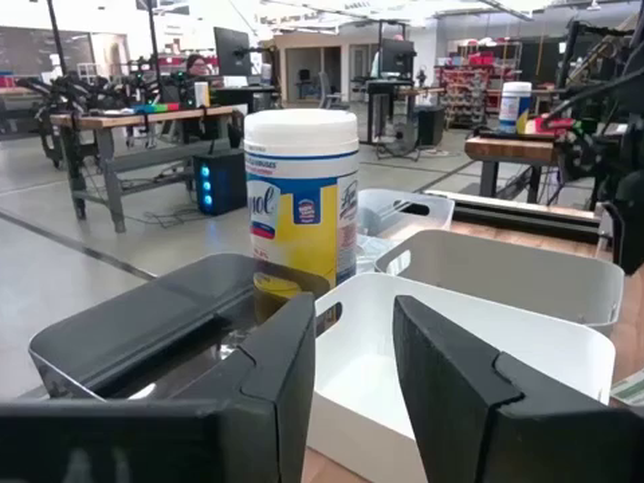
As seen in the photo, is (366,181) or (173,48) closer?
(366,181)

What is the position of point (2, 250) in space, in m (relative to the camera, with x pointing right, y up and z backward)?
(-2.096, -0.058, -2.814)

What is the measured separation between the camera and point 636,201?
0.42 m

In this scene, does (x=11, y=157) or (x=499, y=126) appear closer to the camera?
(x=499, y=126)

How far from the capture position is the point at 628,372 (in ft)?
1.23

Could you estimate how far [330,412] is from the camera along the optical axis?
26.9cm

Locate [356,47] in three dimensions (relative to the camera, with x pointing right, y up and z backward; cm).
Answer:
(41.5, 236.2, -531.2)

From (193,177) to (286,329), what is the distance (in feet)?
12.02

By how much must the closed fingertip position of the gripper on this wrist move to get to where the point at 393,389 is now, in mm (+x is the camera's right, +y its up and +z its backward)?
(50, -104, -254)

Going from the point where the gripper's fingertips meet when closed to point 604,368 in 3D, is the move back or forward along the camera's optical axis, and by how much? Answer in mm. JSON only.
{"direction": "forward", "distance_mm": 151}

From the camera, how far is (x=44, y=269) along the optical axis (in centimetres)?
254.7

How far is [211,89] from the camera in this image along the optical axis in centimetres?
355.0

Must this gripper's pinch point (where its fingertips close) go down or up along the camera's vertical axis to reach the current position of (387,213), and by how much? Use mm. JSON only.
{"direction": "up", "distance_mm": 62}

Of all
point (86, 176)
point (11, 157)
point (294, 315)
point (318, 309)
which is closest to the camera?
point (294, 315)

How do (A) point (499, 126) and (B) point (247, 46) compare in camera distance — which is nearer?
(A) point (499, 126)

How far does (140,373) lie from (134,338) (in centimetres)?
3.3

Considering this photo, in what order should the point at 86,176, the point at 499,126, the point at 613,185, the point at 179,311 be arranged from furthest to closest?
the point at 86,176 → the point at 499,126 → the point at 613,185 → the point at 179,311

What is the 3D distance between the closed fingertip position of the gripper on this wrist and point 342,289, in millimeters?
257

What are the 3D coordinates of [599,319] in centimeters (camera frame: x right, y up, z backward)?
(25.7, -7.3, -40.1)

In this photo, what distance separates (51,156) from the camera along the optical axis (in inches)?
195.51

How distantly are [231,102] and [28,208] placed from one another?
1.95 m

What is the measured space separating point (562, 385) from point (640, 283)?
58.4 centimetres

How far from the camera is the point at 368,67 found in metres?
5.43

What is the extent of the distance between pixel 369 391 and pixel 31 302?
7.714 feet

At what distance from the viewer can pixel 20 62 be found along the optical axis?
5.07 m

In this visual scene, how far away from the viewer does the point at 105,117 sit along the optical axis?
9.742 ft

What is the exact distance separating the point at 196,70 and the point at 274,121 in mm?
3723
